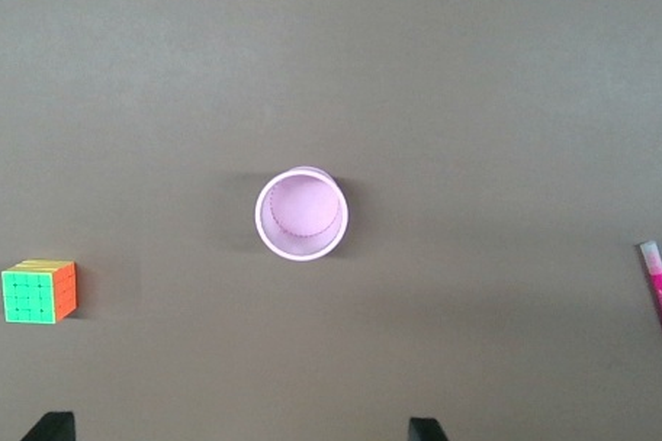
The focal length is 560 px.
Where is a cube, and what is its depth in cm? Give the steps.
Location: (38, 287)
Opposite edges: (3, 291), (74, 291)
Size in the image = 74 - 3 = 71 px
Actual size ≈ 7.7 cm
Depth = focal length · actual size / size in the image = 560 · 7.7 / 71 = 60.7 cm
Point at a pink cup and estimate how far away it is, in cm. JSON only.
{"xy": [299, 215], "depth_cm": 64.3}
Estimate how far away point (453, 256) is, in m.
0.643
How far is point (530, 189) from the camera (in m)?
0.622
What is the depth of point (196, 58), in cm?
62.6
